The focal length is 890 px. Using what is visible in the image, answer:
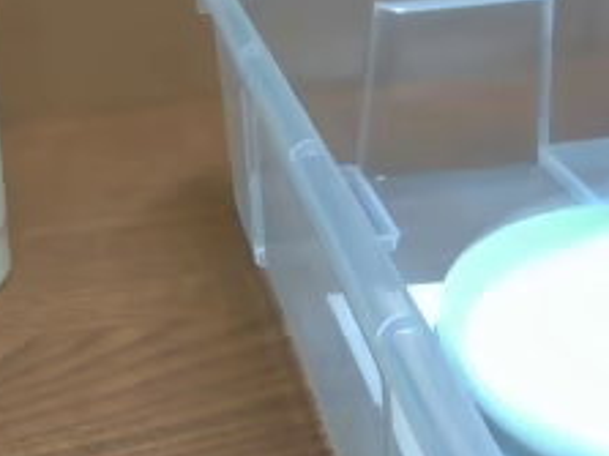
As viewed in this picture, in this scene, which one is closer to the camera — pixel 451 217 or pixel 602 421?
pixel 602 421

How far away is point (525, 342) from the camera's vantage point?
1.090ft

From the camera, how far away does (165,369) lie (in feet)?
1.220

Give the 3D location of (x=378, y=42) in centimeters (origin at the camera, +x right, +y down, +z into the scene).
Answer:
(3.4, -9.2, 46.1)

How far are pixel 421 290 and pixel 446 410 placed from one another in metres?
0.254

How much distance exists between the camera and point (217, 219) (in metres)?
0.478

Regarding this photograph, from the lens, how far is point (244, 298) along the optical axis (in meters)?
0.417

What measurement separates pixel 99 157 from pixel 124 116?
0.062 meters

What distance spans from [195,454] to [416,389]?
18.5 centimetres

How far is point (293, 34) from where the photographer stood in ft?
1.469

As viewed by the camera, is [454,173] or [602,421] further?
[454,173]

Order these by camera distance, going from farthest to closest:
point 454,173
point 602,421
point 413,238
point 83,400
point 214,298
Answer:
1. point 454,173
2. point 413,238
3. point 214,298
4. point 83,400
5. point 602,421

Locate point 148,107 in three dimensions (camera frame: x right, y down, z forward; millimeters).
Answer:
(-107, -83, 604)

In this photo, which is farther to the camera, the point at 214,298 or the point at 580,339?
the point at 214,298

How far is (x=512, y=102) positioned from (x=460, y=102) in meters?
0.028

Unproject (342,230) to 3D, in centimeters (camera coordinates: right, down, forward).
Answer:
(0.8, 0.1, 21.2)

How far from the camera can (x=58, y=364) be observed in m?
0.372

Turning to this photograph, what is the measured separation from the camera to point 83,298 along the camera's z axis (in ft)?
1.353

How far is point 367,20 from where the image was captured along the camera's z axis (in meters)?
0.454

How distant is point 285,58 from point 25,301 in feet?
0.579

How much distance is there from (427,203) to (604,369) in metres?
0.164

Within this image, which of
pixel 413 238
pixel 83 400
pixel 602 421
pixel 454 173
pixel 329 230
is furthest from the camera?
pixel 454 173

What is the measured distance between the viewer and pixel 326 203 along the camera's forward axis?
0.223 m
